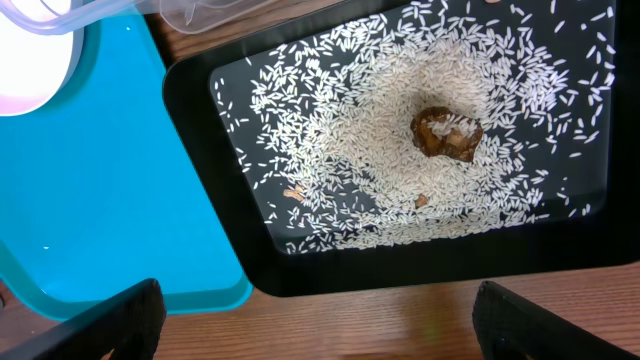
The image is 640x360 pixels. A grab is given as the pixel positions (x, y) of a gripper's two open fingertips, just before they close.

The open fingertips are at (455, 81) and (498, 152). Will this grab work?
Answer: No

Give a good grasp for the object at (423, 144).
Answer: [[432, 160], [456, 89]]

